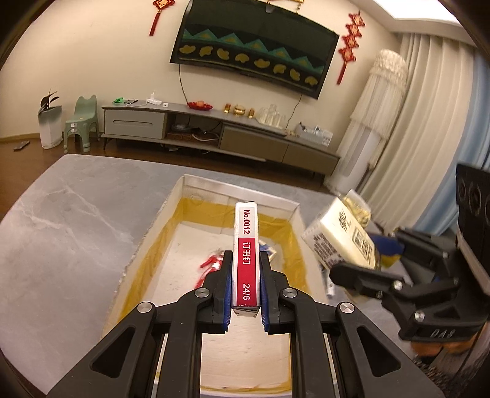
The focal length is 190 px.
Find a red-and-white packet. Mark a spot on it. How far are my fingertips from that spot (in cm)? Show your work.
Where the fingertips would meet: pixel (244, 256), depth ≈ 13.1 cm
Red-and-white packet: pixel (245, 282), depth ≈ 9.0 cm
Ahead = object depth - fingertip depth = 9.0 - 13.1 = -4.1 cm
Right of the fingertips ≈ 0.1 cm
Down from the fingertips ≈ 0.3 cm
Total distance = sqrt(ahead^2 + right^2 + down^2) = sqrt((-4.1)^2 + 0.1^2 + 0.3^2) = 4.1 cm
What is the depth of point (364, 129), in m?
1.44
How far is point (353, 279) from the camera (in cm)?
10.2
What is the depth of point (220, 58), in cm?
120.5
